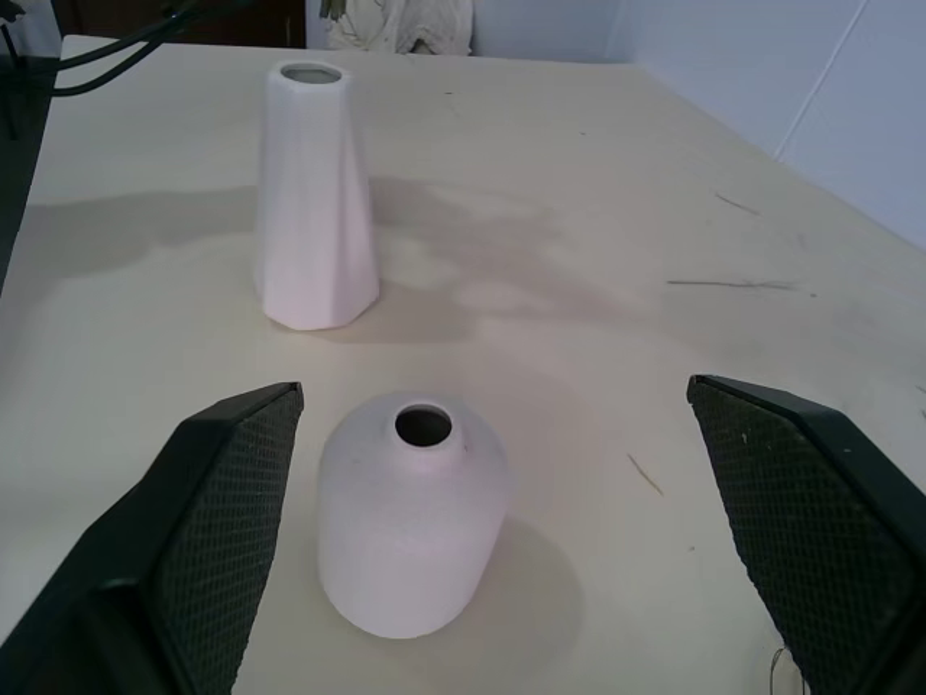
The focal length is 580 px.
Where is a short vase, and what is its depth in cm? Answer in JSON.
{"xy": [411, 514], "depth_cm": 18.0}
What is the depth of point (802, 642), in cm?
7.2
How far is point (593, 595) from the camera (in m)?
0.24
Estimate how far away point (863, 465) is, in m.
0.07
